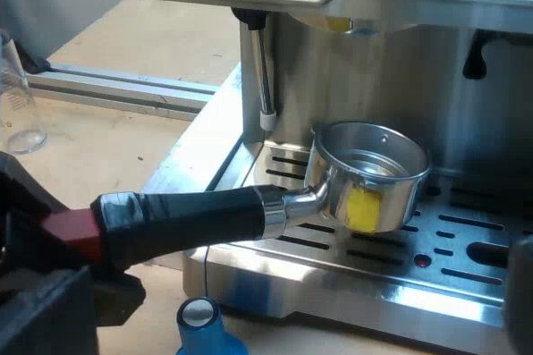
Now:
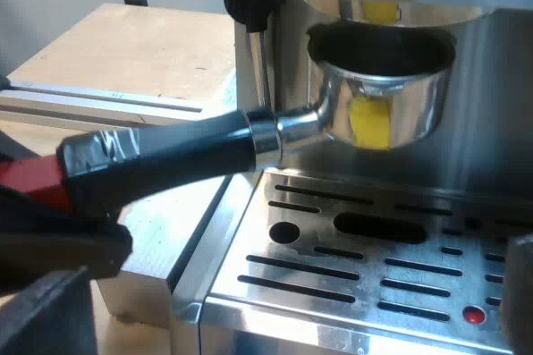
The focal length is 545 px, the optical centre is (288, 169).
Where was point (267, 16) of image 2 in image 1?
[265, 16]
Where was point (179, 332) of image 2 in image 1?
[189, 267]
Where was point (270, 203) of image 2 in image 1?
[267, 171]
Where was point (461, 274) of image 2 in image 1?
[417, 230]
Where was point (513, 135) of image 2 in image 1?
[467, 118]
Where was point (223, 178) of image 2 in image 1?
[230, 150]
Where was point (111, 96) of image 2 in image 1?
[137, 78]
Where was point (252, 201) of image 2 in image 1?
[252, 169]
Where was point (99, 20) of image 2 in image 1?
[127, 9]
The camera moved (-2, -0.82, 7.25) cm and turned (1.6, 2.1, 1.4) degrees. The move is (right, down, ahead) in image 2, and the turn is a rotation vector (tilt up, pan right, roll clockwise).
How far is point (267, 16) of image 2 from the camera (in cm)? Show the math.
In image 1: (265, 16)
Lens distortion: small
Corrected for the turn = (265, 16) rotated by (-1.6, -2.1, -1.4) degrees = (242, 33)
Parallax in x = 242 - 267 = -25 px
Pixels from centre = 242 - 288 = -46 px
Depth = (focal length * move right - pixels from centre * move ahead) / parallax = (545 * (-2) - (-46) * 7.25) / (-25) = (-1090 - (-333.5)) / (-25) = -756.5 / (-25) = 30.3 cm
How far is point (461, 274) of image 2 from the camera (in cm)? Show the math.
In image 1: (417, 230)
Lens distortion: small
Corrected for the turn = (417, 230) rotated by (-1.6, -2.1, -1.4) degrees = (398, 242)
Parallax in x = 398 - 461 = -63 px
Pixels from centre = 398 - 288 = 110 px
Depth = (focal length * move right - pixels from centre * move ahead) / parallax = (545 * (-2) - 110 * 7.25) / (-63) = (-1090 - 797.5) / (-63) = -1887.5 / (-63) = 30.0 cm
